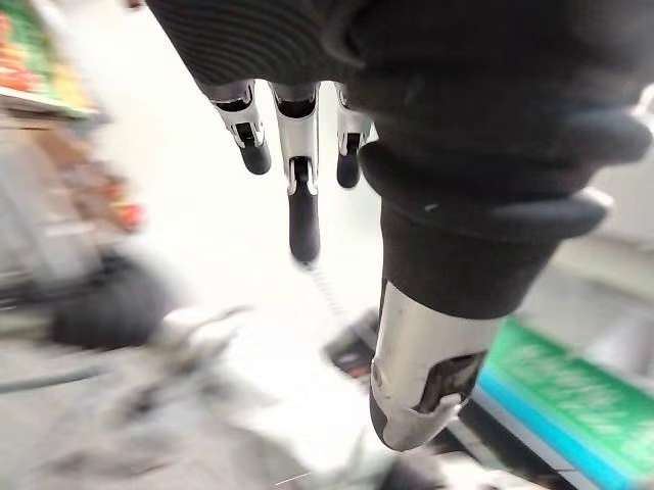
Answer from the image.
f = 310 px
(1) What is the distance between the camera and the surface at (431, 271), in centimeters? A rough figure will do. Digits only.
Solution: 8
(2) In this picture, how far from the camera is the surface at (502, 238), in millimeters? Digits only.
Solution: 64
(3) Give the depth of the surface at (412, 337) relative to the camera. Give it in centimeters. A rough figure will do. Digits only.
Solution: 9
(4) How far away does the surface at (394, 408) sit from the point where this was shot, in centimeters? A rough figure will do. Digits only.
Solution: 11
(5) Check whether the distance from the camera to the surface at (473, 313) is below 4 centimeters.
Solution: No
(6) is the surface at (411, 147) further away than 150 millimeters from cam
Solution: No
